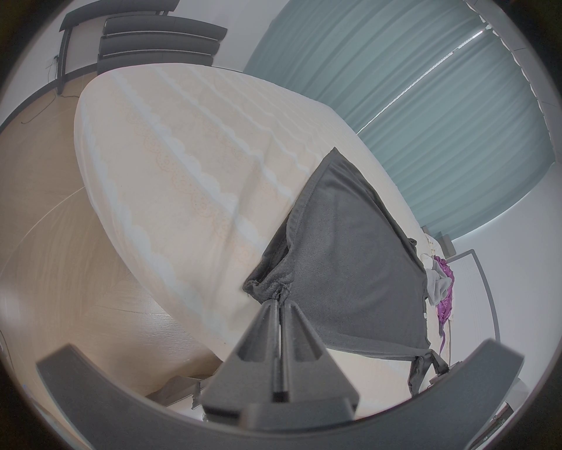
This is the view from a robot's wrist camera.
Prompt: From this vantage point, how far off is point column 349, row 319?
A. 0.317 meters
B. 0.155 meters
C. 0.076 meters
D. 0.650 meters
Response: B.

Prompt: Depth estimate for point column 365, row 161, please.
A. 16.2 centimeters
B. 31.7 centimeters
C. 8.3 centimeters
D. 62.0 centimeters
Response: D.

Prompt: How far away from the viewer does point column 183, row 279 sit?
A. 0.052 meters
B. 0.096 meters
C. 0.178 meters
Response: B.

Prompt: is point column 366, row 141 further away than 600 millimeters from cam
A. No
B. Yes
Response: B.

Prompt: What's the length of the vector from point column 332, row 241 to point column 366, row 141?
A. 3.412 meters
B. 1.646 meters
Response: B.

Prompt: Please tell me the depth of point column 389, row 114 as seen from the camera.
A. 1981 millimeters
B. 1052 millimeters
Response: B.

